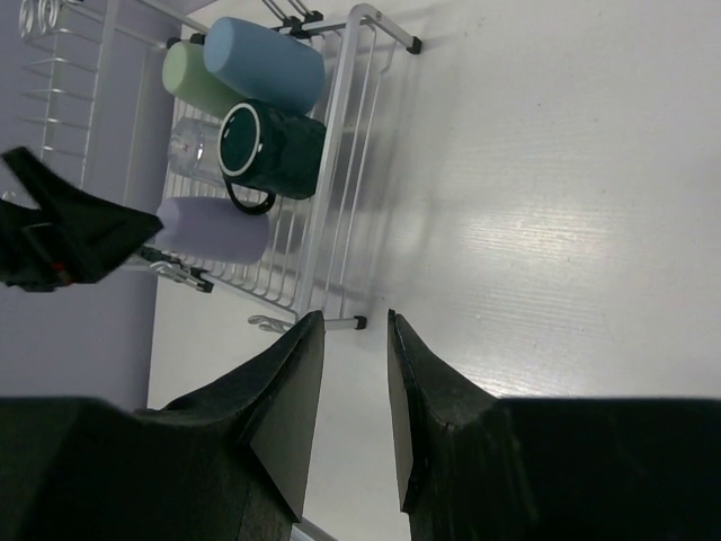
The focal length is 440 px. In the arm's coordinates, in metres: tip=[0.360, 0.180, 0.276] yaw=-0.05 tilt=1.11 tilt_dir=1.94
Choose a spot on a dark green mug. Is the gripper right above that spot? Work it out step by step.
Dark green mug: at (268, 147)
Spot straight below the gripper: (575, 313)
Offset right in the picture ≈ -0.223 m
Offset up in the picture ≈ 0.150 m
Picture right, in the arm's axes = (cos(yaw), sin(yaw)) = (cos(-0.05), sin(-0.05)) = (0.999, -0.050)
Picture up, in the arm's axes = (-sin(yaw), cos(yaw)) = (0.050, 0.999)
Move = offset right * picture right + offset up * picture up = -0.223 * (0.999, -0.050) + 0.150 * (0.050, 0.999) = (-0.215, 0.161) m
Goal = tip + move = (0.360, 0.180) + (-0.215, 0.161) = (0.145, 0.341) m
Length of the move = sqrt((-0.215)^2 + 0.161^2) = 0.269 m
Lined up (within 0.02 m)? 0.269 >= 0.02, so no
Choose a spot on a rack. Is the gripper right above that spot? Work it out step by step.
Rack: at (288, 269)
Spot straight below the gripper: (575, 313)
Offset right in the picture ≈ -0.340 m
Offset up in the picture ≈ 0.051 m
Picture right, in the arm's axes = (cos(yaw), sin(yaw)) = (cos(-0.05), sin(-0.05)) = (0.999, -0.050)
Picture up, in the arm's axes = (-sin(yaw), cos(yaw)) = (0.050, 0.999)
Move = offset right * picture right + offset up * picture up = -0.340 * (0.999, -0.050) + 0.051 * (0.050, 0.999) = (-0.337, 0.068) m
Goal = tip + move = (0.360, 0.180) + (-0.337, 0.068) = (0.023, 0.248) m
Length of the move = sqrt((-0.337)^2 + 0.068^2) = 0.344 m
Lined up (within 0.02 m)? 0.344 >= 0.02, so no
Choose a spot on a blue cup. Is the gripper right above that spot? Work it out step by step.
Blue cup: at (261, 62)
Spot straight below the gripper: (575, 313)
Offset right in the picture ≈ -0.234 m
Offset up in the picture ≈ 0.235 m
Picture right, in the arm's axes = (cos(yaw), sin(yaw)) = (cos(-0.05), sin(-0.05)) = (0.999, -0.050)
Picture up, in the arm's axes = (-sin(yaw), cos(yaw)) = (0.050, 0.999)
Move = offset right * picture right + offset up * picture up = -0.234 * (0.999, -0.050) + 0.235 * (0.050, 0.999) = (-0.222, 0.246) m
Goal = tip + move = (0.360, 0.180) + (-0.222, 0.246) = (0.138, 0.426) m
Length of the move = sqrt((-0.222)^2 + 0.246^2) = 0.331 m
Lined up (within 0.02 m)? 0.331 >= 0.02, so no
